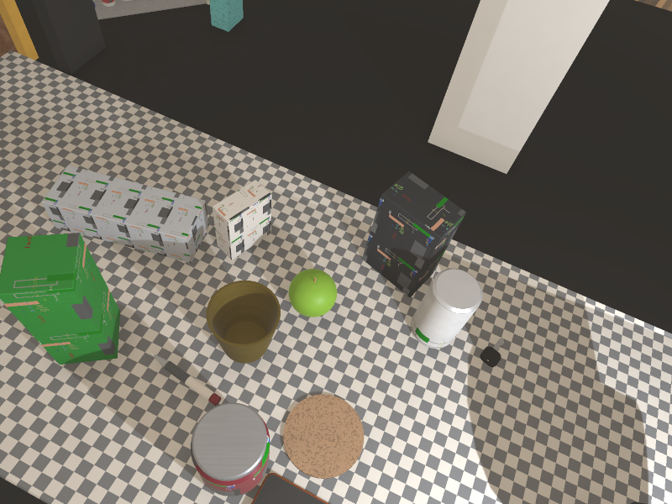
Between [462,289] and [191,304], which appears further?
[191,304]

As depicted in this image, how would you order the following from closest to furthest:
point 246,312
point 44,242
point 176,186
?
1. point 44,242
2. point 246,312
3. point 176,186

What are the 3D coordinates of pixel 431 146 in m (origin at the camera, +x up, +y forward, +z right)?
(0.400, 1.937, 0.362)

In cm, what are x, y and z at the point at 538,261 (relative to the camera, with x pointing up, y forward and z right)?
(-3.2, 169.8, 67.3)

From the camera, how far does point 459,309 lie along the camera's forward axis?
2.086 ft

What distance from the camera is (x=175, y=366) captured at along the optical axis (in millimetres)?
665

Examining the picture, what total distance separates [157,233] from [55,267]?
19.9cm

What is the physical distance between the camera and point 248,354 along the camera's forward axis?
649 millimetres

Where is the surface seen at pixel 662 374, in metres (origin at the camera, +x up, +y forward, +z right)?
(-0.182, 0.758, 0.485)

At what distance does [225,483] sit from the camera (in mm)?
530

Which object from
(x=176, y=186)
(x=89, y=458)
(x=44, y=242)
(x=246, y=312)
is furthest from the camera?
(x=176, y=186)

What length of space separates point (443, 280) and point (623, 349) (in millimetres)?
338

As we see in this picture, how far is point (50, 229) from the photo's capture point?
2.515ft

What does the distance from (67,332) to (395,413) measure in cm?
41.7

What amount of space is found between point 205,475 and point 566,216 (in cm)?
165.1

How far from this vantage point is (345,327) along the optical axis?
0.738 metres

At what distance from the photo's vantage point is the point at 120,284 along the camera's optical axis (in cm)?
73.2

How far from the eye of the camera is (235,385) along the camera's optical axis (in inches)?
26.46

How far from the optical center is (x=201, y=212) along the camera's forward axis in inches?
29.43

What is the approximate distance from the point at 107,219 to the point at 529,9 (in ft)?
4.243

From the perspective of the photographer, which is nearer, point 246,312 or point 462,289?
point 462,289

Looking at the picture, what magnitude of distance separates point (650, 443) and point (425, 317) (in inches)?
13.99

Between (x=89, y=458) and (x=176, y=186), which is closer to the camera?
(x=89, y=458)
